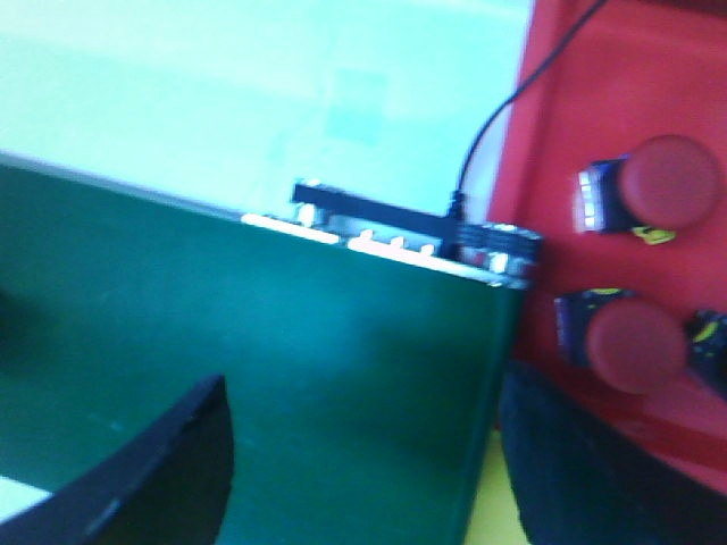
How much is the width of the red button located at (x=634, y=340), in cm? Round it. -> approximately 4 centimetres
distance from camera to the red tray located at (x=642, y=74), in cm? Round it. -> approximately 30 centimetres
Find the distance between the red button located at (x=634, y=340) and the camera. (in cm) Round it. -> approximately 23 centimetres
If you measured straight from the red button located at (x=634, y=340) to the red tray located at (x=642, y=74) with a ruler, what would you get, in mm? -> approximately 151 millimetres
